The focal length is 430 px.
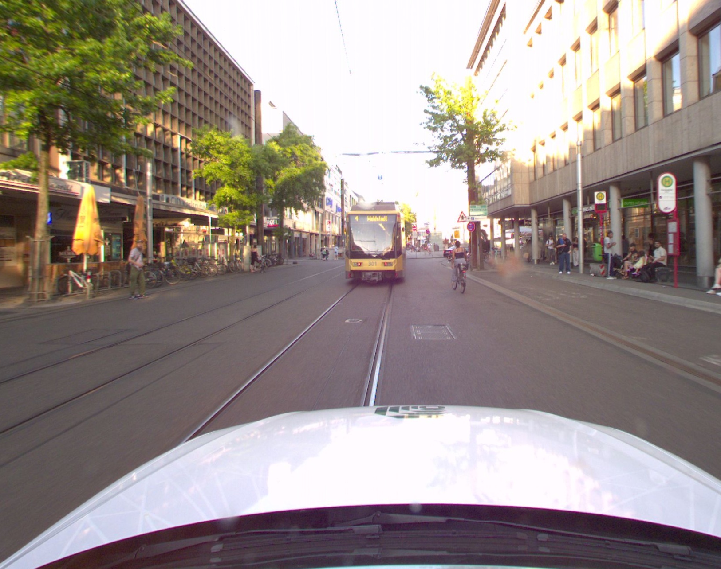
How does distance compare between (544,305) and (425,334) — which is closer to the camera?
(425,334)

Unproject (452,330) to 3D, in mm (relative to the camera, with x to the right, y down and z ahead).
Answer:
(1687, 801, 7653)

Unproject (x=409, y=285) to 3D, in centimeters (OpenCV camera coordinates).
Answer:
(200, 0, 1679)

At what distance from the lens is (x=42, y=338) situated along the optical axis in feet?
28.1

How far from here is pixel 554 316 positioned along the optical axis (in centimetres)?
903

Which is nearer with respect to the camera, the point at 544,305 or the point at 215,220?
the point at 544,305

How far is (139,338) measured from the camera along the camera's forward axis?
27.7 ft

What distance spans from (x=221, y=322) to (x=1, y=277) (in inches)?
497

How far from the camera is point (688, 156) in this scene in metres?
11.5

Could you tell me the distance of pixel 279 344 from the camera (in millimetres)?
7231

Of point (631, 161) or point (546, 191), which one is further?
point (546, 191)

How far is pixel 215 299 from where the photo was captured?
14.0m

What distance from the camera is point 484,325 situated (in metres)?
8.11

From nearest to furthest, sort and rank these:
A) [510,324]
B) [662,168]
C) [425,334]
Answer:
[425,334], [510,324], [662,168]

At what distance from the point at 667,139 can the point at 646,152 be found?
1.13 meters

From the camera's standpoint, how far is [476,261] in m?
27.6

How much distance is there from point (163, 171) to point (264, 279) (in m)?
11.2

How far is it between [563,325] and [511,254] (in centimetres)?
2973

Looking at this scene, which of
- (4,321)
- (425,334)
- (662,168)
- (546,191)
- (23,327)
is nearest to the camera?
(425,334)

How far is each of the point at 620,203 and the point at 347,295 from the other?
13.5 metres

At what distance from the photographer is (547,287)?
1431 cm

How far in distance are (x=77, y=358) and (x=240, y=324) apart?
9.94 feet

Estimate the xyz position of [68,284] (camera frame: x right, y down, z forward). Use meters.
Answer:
(-9.07, -0.09, 14.68)
